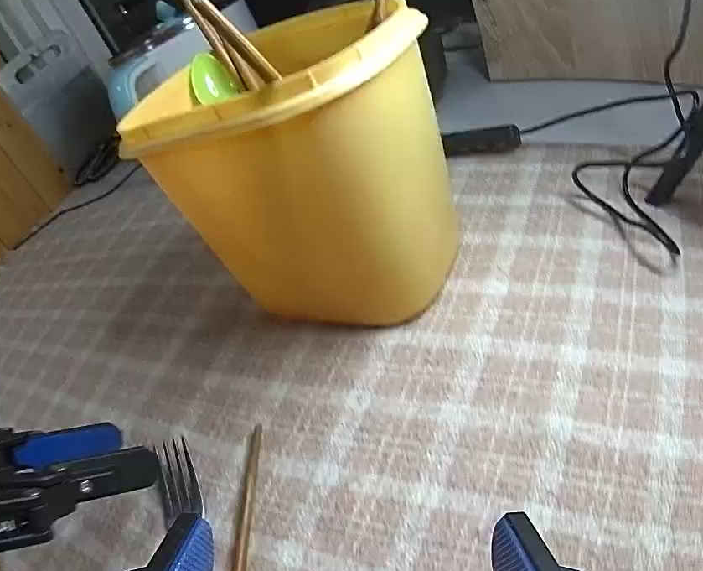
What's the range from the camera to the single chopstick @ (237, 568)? 19.4cm
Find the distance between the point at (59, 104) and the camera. 68.7cm
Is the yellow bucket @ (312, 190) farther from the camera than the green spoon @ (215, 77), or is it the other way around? the green spoon
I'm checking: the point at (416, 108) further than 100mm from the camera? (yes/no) yes
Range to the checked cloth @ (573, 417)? 19.7cm
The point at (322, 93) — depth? 17.0cm
